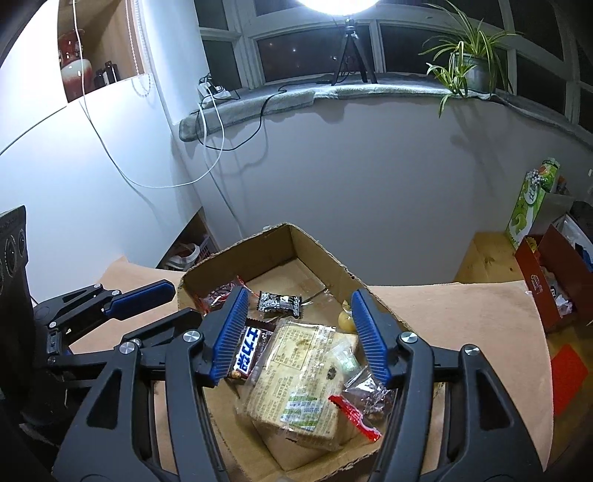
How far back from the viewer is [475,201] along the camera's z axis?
0.531 meters

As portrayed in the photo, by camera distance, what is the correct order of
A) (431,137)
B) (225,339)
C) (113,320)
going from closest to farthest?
(225,339) → (113,320) → (431,137)

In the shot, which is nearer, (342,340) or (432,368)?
(432,368)

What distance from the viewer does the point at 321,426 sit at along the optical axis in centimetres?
13.2

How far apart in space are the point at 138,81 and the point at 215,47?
65.6 cm

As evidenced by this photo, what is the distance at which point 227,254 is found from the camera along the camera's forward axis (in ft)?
0.903

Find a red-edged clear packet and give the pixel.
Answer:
(361,402)

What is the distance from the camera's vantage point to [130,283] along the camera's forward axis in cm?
34.4

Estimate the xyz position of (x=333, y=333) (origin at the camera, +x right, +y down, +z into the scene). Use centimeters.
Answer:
(3.2, 9.0, 19.2)

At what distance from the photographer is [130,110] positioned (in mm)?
422

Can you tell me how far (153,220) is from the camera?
56.3cm

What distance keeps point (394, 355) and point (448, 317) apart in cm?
21.0

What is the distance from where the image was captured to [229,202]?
2.436 ft

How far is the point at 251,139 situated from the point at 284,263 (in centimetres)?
40.8

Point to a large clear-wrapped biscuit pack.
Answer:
(300, 375)

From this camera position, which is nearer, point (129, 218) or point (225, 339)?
point (225, 339)

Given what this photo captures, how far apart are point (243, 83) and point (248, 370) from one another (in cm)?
133.8

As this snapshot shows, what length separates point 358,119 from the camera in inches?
19.12

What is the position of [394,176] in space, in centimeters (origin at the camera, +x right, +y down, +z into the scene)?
(25.8, -15.3, 55.7)
